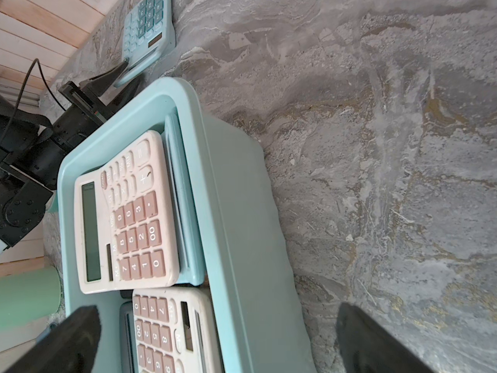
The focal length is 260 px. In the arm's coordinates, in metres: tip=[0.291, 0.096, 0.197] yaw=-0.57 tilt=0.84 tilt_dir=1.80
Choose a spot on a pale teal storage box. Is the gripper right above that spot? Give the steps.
Pale teal storage box: pixel (264, 341)
Spot straight below the gripper: (348, 245)
Offset right in the picture ~ -0.029 m
Offset up in the picture ~ -0.047 m
Picture right, in the arm's axes = (cos(yaw), sin(yaw)) = (cos(-0.57), sin(-0.57)) = (0.842, -0.540)
Picture up, in the arm's axes = (-sin(yaw), cos(yaw)) = (0.540, 0.842)
Move = offset right * picture right + offset up * picture up = -0.029 * (0.842, -0.540) + (-0.047) * (0.540, 0.842) = (-0.050, -0.024) m
Goal = tip + move = (0.291, 0.096) + (-0.050, -0.024) = (0.241, 0.072) m
Length of the move = sqrt((-0.050)**2 + (-0.024)**2) = 0.055 m
Lined up (within 0.02 m)? 0.055 >= 0.02, so no
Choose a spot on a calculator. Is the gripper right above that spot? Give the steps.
Calculator: pixel (148, 40)
Spot straight below the gripper: (348, 245)
Offset right in the picture ~ -0.271 m
Offset up in the picture ~ 0.268 m
Picture right, in the arm's axes = (cos(yaw), sin(yaw)) = (cos(-0.57), sin(-0.57)) = (0.842, -0.540)
Picture up, in the arm's axes = (-sin(yaw), cos(yaw)) = (0.540, 0.842)
Move = offset right * picture right + offset up * picture up = -0.271 * (0.842, -0.540) + 0.268 * (0.540, 0.842) = (-0.083, 0.372) m
Goal = tip + move = (0.291, 0.096) + (-0.083, 0.372) = (0.208, 0.468) m
Length of the move = sqrt((-0.083)**2 + 0.372**2) = 0.381 m
Lined up (within 0.02 m)? 0.381 >= 0.02, so no
